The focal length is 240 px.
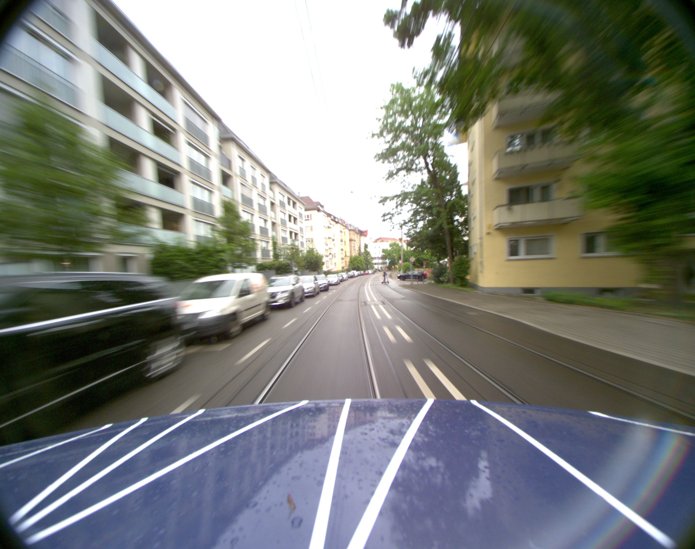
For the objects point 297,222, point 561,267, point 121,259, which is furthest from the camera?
point 297,222

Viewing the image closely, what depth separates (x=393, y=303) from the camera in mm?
13824

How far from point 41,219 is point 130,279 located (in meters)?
8.31

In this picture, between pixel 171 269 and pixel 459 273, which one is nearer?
pixel 171 269

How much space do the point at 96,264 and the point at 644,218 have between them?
2029 centimetres

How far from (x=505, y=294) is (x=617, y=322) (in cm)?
741

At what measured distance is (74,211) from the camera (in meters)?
6.60

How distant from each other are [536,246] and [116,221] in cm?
1908

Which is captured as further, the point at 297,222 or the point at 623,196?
the point at 297,222

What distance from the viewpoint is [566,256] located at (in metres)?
13.3

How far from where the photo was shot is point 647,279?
745cm

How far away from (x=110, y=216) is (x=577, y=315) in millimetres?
16636

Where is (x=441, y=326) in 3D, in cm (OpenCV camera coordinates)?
(299, 157, 789)

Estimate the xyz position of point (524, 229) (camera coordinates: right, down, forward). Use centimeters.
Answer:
(995, -270, 1381)

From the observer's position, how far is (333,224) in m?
71.0

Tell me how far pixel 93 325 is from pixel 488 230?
16731 mm

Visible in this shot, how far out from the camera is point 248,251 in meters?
15.8

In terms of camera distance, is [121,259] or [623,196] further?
[121,259]

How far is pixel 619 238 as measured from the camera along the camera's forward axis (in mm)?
7794

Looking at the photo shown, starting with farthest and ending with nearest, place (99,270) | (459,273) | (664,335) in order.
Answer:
(459,273) → (99,270) → (664,335)

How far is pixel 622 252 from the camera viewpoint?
7835 mm

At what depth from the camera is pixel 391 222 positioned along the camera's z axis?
22916 millimetres

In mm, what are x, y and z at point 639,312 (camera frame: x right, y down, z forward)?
(9282, 1142, 7799)
